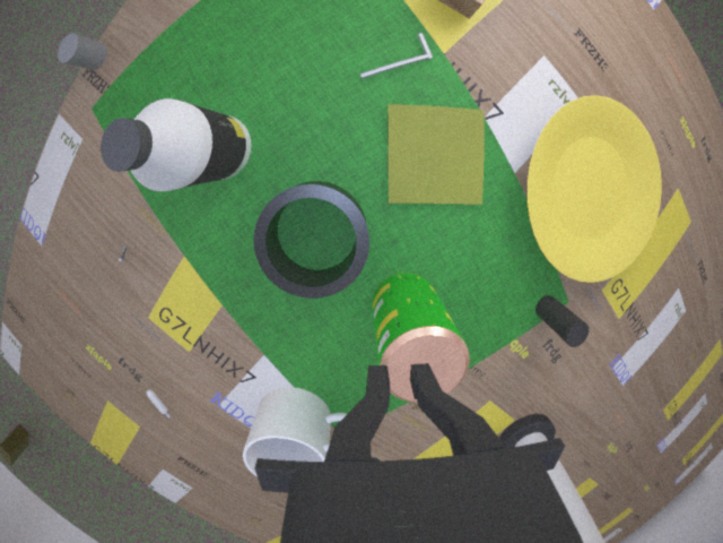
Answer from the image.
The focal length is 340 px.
Is the bottle at (x=176, y=145) nearer the camera than the plate at (x=593, y=188) is? True or false? Answer: True.
camera distance: the hex key at (x=402, y=62) less than the can at (x=416, y=334)? True or false? Answer: False.
How far back from the lens is the spot at pixel (x=581, y=333)? Round it. Answer: 29cm.
Compute the depth of the tile at (x=435, y=154) in camera coordinates. Round it. Answer: Maybe 30cm.
is the mug at (x=290, y=422) more distant from the lens than the spot at pixel (x=613, y=509)
True or false? Answer: False.
